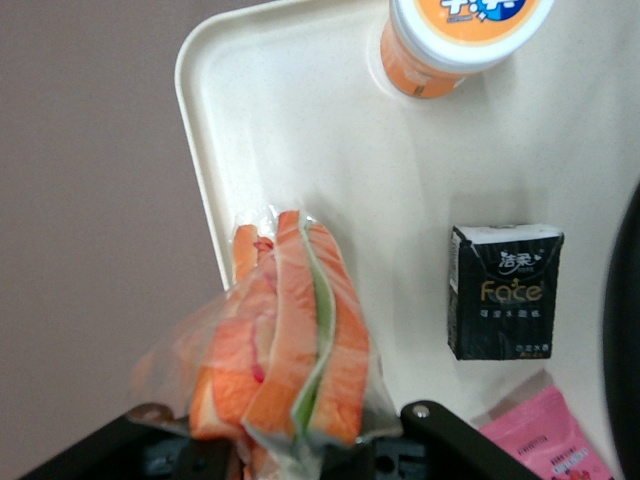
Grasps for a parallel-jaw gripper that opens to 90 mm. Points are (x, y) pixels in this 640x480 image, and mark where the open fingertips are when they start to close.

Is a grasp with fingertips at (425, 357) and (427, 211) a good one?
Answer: No

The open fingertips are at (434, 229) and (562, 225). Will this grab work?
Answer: Yes

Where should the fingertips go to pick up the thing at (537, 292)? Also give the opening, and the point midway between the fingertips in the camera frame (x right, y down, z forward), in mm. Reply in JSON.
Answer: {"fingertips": [[417, 263], [567, 283]], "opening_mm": 86, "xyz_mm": [96, 19, 221]}

